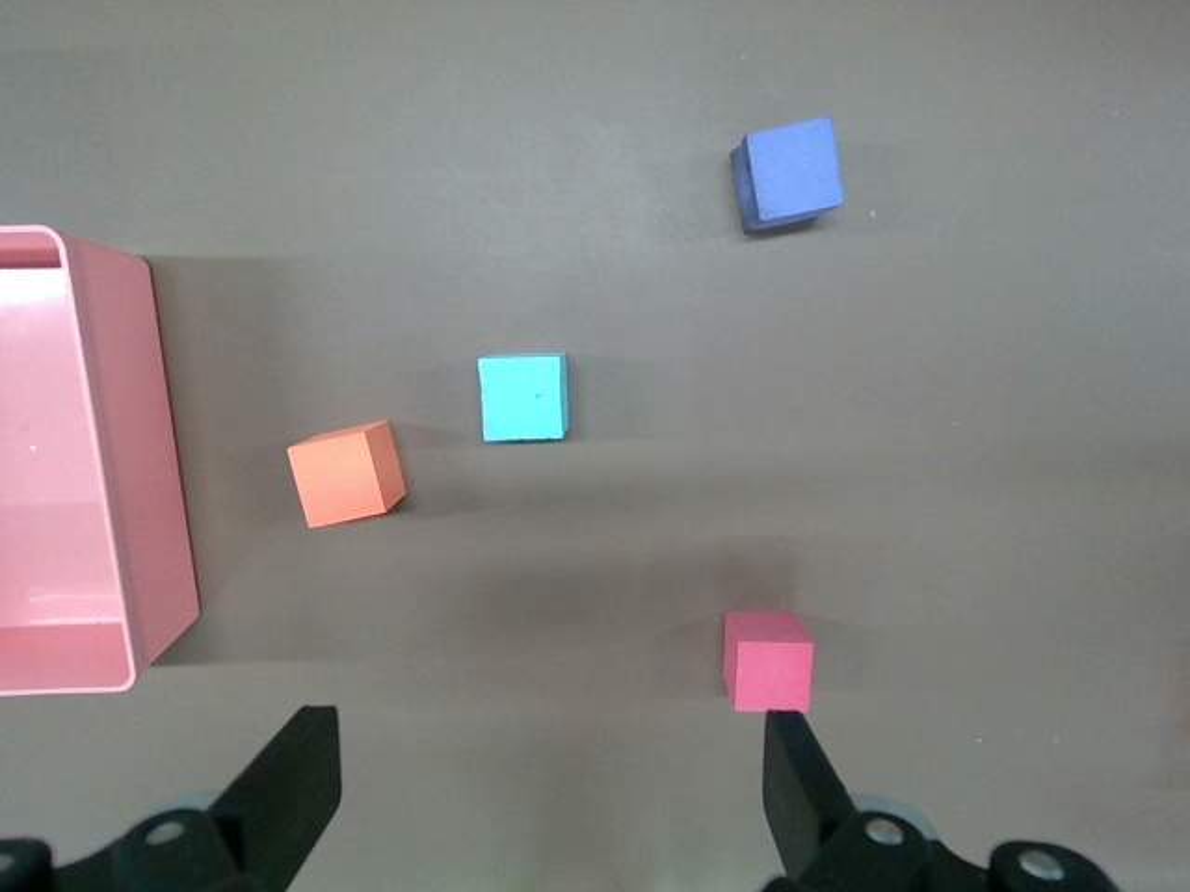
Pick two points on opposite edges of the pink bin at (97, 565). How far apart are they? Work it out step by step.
Physical span ≈ 31.6 cm
Edges: (99, 246), (99, 690)
Span in pixels = 690 − 246 = 444 px
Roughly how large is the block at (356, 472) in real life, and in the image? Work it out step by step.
Physical span ≈ 7.8 cm
Edges: (297, 487), (398, 462)
Span in pixels = √((398 − 297)² + (487 − 462)²) = 104 px
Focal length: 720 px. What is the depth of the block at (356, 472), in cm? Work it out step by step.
Distance = focal length × physical span ÷ span in pixels = 720 × 7.8 ÷ 104 = 54.0 cm
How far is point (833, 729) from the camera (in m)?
0.627
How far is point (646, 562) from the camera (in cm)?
60.0
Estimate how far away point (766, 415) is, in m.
0.578
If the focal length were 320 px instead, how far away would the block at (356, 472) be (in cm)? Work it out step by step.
Distance = focal length × physical span ÷ span in pixels = 320 × 7.8 ÷ 104 = 24.0 cm
